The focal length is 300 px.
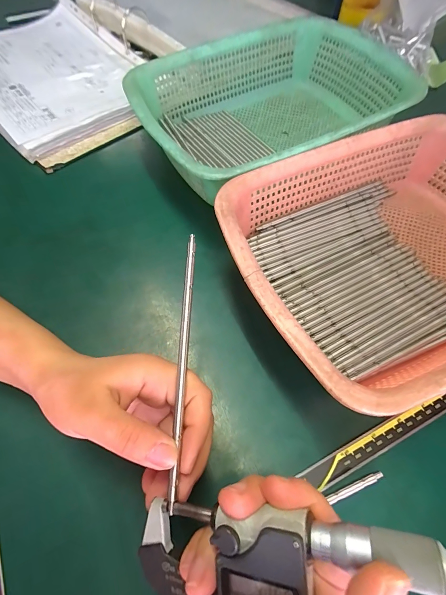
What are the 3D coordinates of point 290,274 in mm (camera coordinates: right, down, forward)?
(65, -22, 291)

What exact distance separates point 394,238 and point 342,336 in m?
0.14

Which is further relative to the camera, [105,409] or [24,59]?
[24,59]

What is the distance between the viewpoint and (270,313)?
205 millimetres

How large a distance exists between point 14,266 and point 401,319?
1.208ft

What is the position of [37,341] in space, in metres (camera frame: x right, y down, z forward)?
(-0.127, 0.030, 0.208)

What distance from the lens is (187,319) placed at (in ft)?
0.63

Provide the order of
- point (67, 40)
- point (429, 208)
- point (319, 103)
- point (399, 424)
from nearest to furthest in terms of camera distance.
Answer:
point (399, 424) → point (429, 208) → point (319, 103) → point (67, 40)

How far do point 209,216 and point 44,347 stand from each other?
0.21 m

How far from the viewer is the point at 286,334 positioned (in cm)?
19.9

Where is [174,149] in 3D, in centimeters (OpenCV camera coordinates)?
(-4.5, -13.8, 28.5)

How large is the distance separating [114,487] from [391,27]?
27.89 inches

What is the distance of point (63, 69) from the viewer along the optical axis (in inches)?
17.71

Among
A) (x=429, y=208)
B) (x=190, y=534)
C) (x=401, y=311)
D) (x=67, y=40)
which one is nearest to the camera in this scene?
(x=190, y=534)

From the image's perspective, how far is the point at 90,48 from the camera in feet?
1.54

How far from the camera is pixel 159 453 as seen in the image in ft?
0.54

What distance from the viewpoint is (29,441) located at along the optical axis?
0.749 ft

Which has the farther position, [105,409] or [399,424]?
[399,424]

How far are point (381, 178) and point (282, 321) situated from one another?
0.25 m

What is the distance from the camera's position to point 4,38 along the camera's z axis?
0.46 m

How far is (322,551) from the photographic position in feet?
0.43

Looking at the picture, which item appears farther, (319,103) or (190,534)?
(319,103)

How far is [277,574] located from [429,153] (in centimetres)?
39.3
